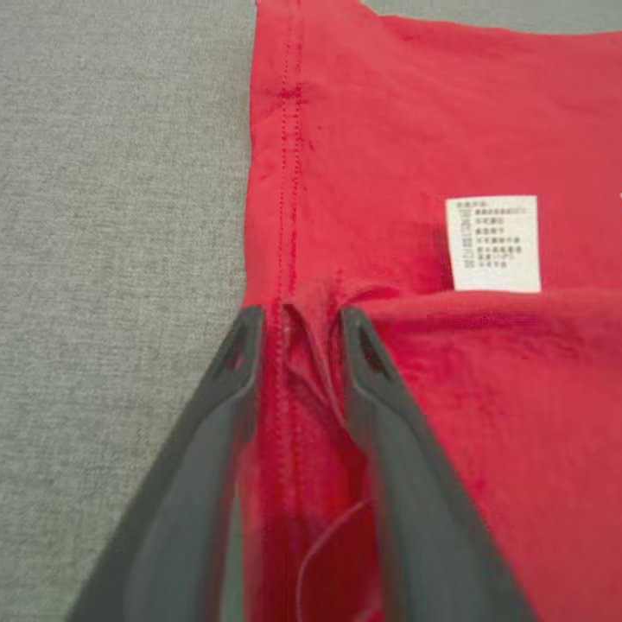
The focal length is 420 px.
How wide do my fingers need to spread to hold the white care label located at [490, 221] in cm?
2.7 centimeters.
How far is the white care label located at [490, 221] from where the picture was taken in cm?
12.7 centimeters.
